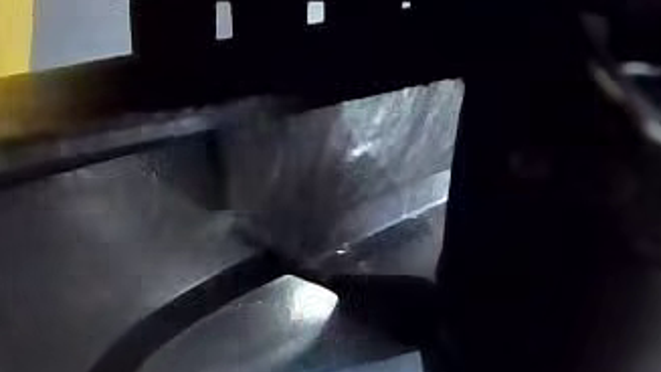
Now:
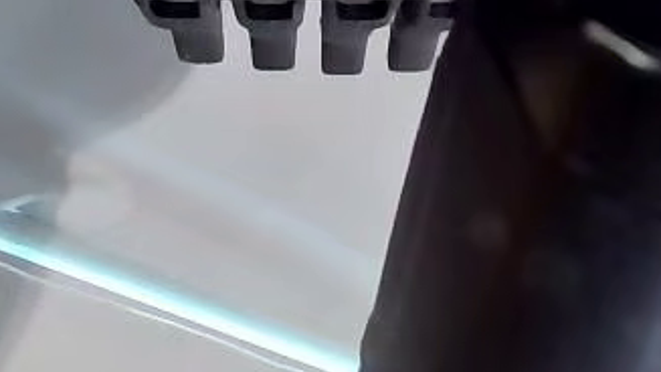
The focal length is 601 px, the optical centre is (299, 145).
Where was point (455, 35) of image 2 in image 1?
on the gripper
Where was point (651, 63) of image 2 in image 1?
on the gripper
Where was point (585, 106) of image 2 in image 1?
on the gripper
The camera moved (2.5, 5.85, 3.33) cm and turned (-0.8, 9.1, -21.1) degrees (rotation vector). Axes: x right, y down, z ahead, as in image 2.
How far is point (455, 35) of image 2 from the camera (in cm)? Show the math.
Same point in image 1: it moves with the camera, so can't triangulate
Depth ≈ 6.5 cm
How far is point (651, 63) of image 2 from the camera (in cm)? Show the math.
Same point in image 1: it moves with the camera, so can't triangulate
Depth ≈ 4.7 cm
